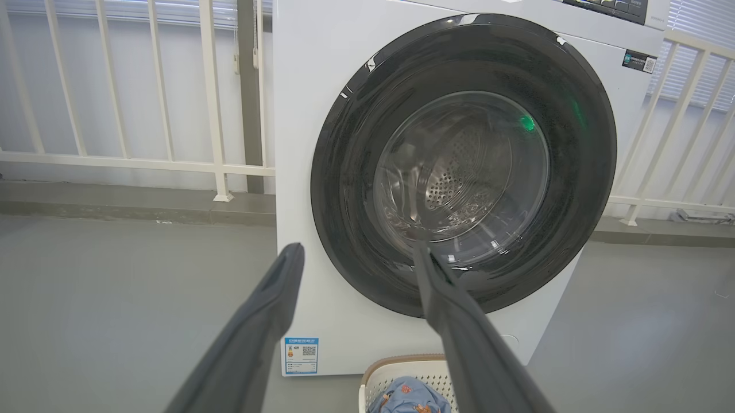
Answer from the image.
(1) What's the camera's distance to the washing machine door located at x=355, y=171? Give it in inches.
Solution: 15.7
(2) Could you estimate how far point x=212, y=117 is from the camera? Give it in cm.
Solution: 95.1
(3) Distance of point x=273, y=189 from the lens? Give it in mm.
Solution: 1081
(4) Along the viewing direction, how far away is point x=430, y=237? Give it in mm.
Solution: 508
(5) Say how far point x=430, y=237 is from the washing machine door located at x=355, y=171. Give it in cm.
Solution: 20.0
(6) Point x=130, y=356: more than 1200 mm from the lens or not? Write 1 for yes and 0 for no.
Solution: 0
